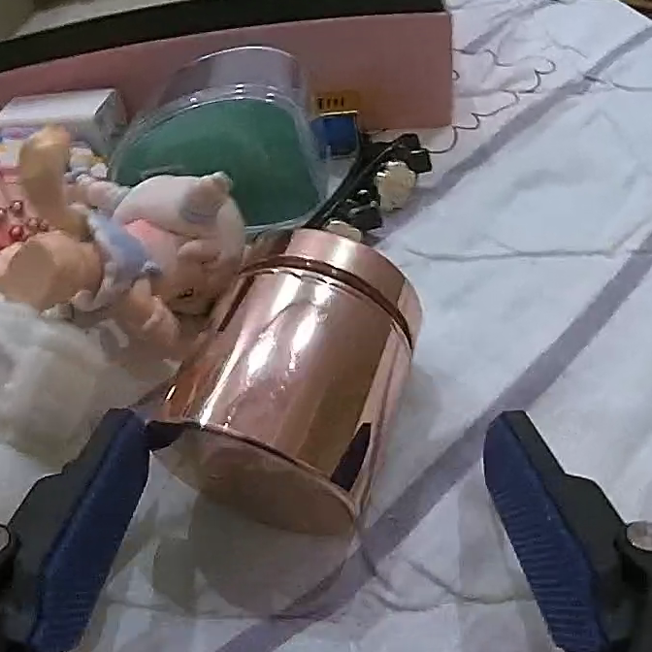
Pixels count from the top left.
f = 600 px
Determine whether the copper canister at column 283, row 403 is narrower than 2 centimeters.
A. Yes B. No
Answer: B. No
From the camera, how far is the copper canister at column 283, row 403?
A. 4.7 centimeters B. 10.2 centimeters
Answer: B. 10.2 centimeters
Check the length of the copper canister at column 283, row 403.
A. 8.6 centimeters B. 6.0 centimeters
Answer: B. 6.0 centimeters
